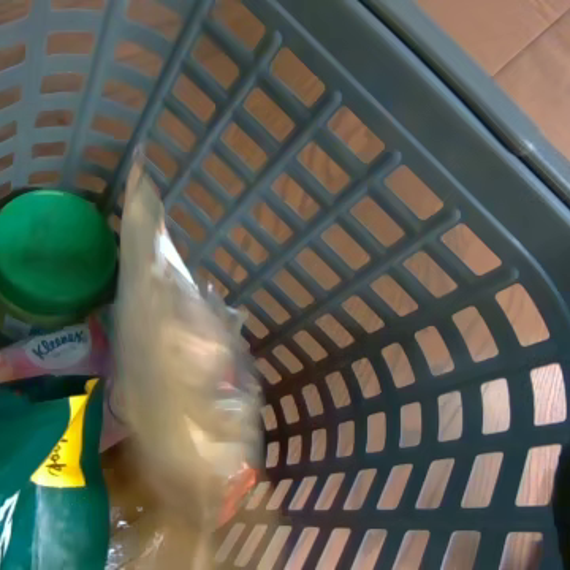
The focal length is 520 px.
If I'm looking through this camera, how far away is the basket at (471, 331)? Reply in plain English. Approximately 9.1 inches.
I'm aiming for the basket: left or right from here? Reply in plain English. From what I can see, right.
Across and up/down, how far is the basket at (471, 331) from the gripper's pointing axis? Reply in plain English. Move the gripper 4.5 inches right and 1.9 inches down.
